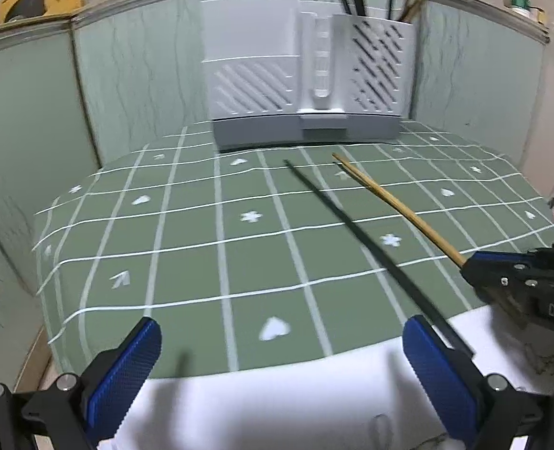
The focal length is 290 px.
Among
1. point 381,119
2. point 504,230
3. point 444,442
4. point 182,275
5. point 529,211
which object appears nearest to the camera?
point 444,442

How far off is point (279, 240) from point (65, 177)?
29.16 inches

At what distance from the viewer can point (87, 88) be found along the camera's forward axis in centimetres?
64.6

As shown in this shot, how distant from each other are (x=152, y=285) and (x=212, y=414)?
0.094m

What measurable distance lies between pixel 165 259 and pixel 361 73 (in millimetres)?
285

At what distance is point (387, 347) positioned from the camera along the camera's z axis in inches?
5.49

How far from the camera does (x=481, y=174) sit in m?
0.301

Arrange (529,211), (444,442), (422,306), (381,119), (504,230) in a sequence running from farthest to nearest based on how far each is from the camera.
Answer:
(381,119) > (529,211) > (504,230) > (422,306) > (444,442)

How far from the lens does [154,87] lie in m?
0.661

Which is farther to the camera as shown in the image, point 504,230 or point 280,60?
point 280,60

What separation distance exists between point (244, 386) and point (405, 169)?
0.884ft

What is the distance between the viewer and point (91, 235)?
215mm

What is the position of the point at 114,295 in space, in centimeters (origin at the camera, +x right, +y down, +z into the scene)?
(-10.6, 4.5, 16.7)

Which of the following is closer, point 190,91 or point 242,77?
point 242,77

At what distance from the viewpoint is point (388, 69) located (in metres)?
0.296

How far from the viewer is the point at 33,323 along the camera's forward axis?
0.499 meters

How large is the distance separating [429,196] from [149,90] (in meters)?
0.712

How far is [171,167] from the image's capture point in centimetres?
31.1

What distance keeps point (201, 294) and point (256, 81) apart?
237mm

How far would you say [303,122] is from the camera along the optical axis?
0.321m

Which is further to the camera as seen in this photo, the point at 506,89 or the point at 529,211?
the point at 506,89

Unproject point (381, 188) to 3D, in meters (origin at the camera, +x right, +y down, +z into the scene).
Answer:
(0.097, -0.034, 0.259)

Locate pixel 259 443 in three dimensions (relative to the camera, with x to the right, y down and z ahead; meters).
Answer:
(-0.008, 0.095, 0.102)
